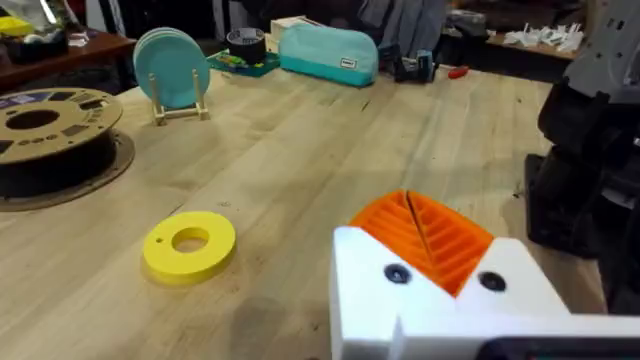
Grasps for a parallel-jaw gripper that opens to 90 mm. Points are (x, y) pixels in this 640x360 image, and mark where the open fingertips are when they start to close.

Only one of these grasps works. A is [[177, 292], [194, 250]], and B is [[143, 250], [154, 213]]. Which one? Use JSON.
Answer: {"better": "A", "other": "finger_hits_object"}

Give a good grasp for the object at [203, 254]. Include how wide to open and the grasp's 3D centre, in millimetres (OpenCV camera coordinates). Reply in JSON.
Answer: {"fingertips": [[194, 242], [206, 294]], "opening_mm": 69, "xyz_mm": [-114, 81, 354]}

